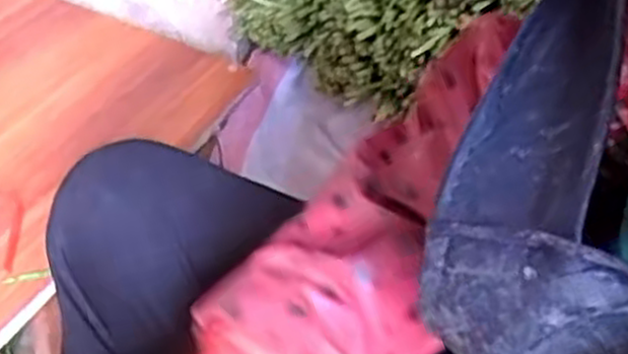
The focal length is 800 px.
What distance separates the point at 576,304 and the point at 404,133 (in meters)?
0.19

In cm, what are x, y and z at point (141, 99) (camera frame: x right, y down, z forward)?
(-17.2, -7.7, 78.5)

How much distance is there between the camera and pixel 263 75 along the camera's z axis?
879mm

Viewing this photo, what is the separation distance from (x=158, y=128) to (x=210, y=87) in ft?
0.29

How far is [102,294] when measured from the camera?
1.542 feet

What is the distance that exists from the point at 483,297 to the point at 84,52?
26.21 inches

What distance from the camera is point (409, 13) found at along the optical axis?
770mm

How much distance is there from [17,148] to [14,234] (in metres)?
0.11

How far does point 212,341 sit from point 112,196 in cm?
16.4

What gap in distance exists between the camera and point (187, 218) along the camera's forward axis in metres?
0.47

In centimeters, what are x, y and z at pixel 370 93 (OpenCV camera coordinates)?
(5.2, -8.2, 83.0)

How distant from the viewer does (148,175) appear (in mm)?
465

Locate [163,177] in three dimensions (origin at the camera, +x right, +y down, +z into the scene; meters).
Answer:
(-0.089, 0.000, 0.468)

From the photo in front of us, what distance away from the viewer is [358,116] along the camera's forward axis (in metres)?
0.89

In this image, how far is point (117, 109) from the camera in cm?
76.5

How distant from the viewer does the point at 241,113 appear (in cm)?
89.2

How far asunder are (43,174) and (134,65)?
0.20m

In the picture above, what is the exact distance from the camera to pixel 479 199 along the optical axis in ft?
0.86
